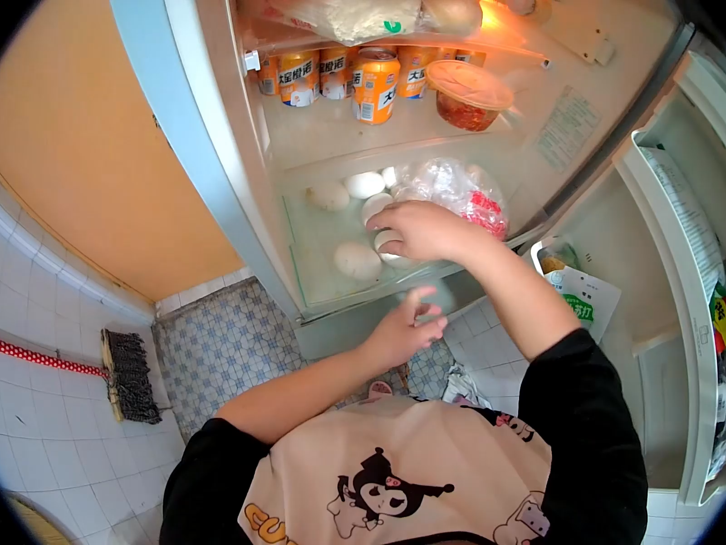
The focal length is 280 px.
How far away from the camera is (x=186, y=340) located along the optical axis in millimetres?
1337

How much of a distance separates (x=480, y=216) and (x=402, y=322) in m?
0.256

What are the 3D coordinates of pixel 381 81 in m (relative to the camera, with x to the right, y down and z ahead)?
(0.023, -0.256, 0.312)

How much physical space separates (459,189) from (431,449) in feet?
1.370

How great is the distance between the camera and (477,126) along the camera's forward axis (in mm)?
386

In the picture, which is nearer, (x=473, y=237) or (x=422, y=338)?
(x=473, y=237)

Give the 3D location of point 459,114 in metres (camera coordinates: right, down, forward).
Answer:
(0.150, -0.249, 0.372)

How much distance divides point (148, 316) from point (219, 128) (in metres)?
1.650

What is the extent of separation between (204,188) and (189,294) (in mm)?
1514

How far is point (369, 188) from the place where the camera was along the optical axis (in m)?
0.506

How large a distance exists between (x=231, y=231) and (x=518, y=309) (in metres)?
0.292

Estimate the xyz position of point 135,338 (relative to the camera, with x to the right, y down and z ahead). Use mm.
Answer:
(-1136, 329, 1022)

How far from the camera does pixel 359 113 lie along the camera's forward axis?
368mm

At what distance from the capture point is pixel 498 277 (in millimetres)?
276

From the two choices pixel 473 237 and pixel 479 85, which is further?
pixel 479 85

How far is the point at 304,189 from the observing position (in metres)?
0.494

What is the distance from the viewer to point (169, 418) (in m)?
1.065

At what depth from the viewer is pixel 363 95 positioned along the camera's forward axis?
33.6 centimetres

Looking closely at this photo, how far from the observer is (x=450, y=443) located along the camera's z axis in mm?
229

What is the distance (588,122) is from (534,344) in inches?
13.84
